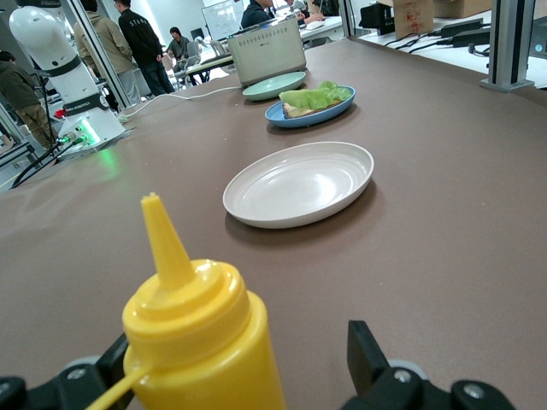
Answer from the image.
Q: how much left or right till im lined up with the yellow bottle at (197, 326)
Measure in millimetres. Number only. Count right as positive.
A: -15
